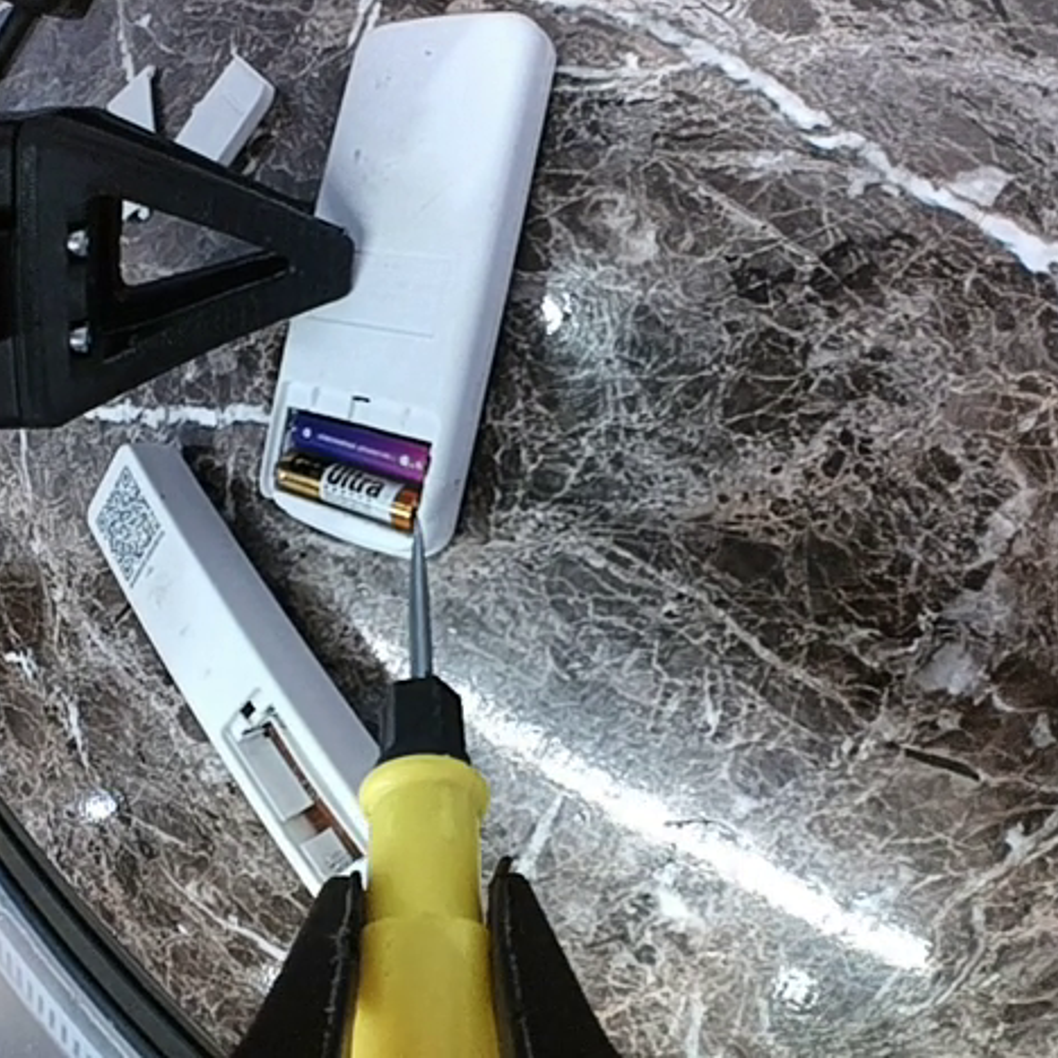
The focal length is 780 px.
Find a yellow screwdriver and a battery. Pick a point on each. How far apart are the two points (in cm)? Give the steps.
Yellow screwdriver: at (423, 1002), depth ≈ 6.4 cm
Battery: at (347, 487), depth ≈ 18.2 cm
Gap across the image ≈ 5.7 cm
Depth gap = 18.2 − 6.4 = 11.8 cm
Straight-line distance = √(gap across the image² + depth gap²) = √(5.7² + 11.8²) = 13.1 cm
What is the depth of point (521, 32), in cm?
15.3
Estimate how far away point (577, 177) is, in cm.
16.5
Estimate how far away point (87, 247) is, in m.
0.14
